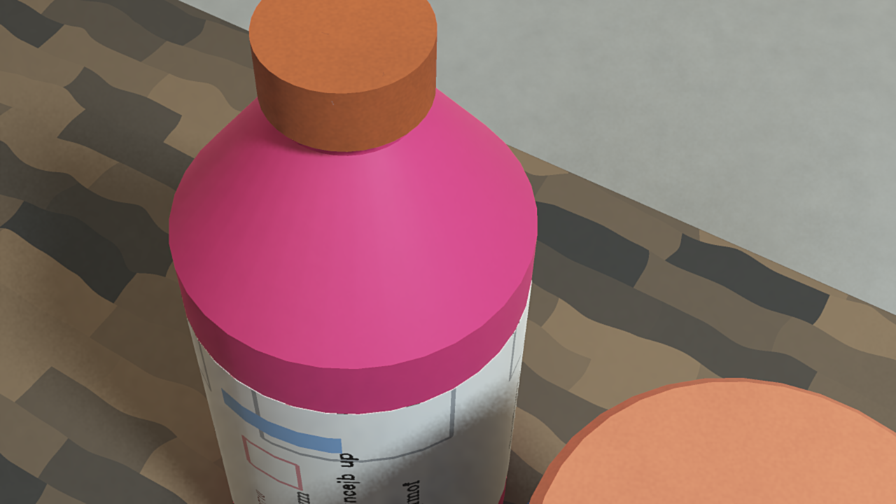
### Not the pixel distance, the real one: how far is the bottle at (356, 268) from the spot at (708, 502) (meters)? A rough figure will do.
0.07 m

### how much further is the spot at (132, 469) than the spot at (483, 144) from the cam
(Unit: meters) A rough figure will do.
0.09 m

### Give me the range from the camera to the bottle at (356, 268). (Unit: meters) A rough figure will do.
0.21 m

### Measured from the camera, is the spot at (708, 502) farther than the spot at (268, 412)?
No

### How far from the spot at (268, 412) is the spot at (132, 469) (meters)? A rough figure will do.
0.10 m

### What's the length of the vector from the spot at (584, 460) to the spot at (483, 144) (meters)? A rough figure will do.
0.07 m

